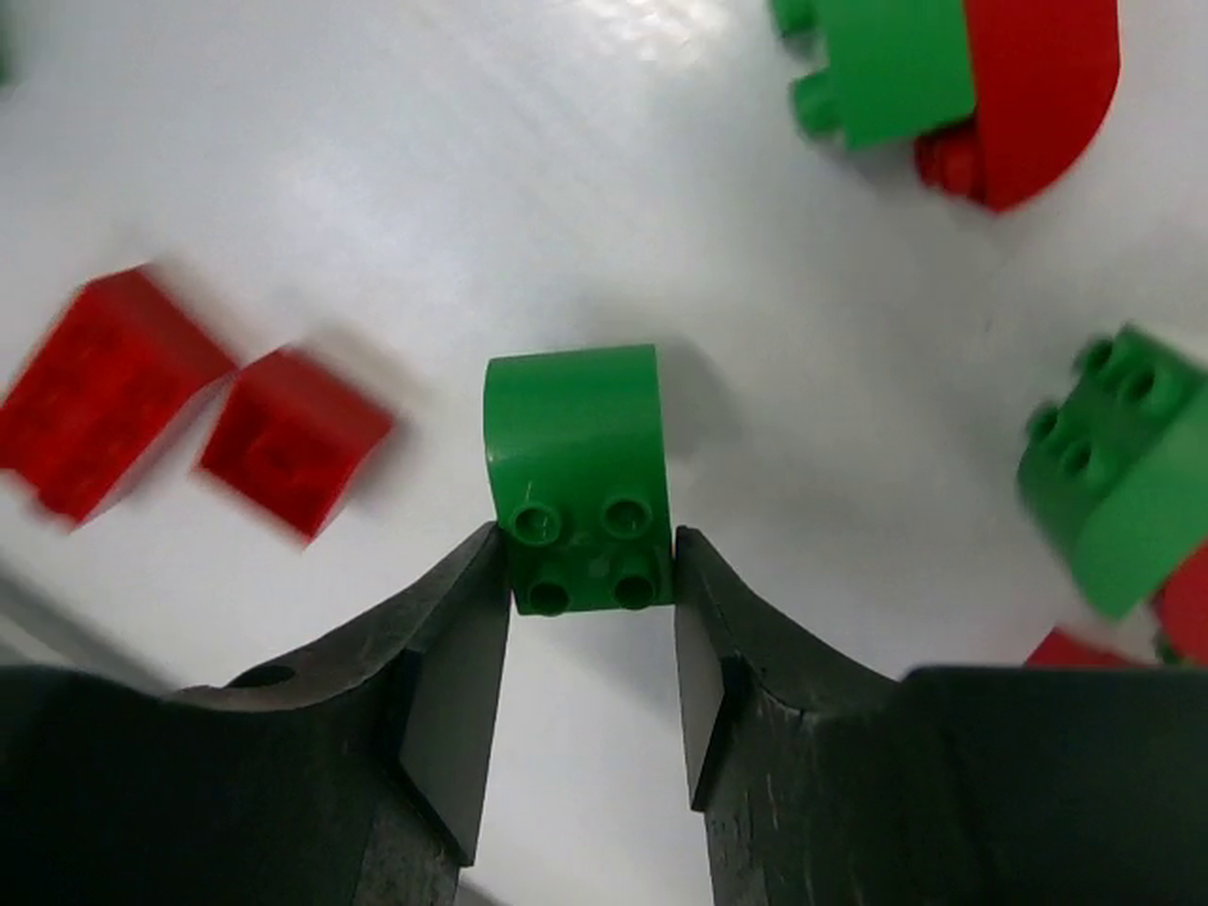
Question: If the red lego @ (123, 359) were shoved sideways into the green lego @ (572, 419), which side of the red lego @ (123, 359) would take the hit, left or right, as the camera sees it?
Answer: right

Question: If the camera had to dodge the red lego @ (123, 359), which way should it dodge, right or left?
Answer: right

